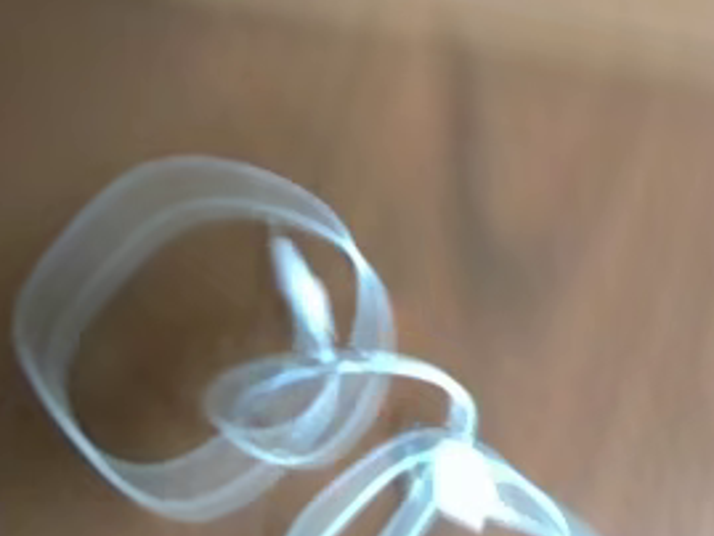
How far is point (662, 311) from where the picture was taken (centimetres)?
26.9 cm
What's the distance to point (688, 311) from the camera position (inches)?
10.6 in
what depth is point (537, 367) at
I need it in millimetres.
264 mm
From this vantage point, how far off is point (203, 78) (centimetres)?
29.7 cm
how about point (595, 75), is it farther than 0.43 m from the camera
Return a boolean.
false
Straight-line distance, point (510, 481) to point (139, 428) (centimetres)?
11.2 cm
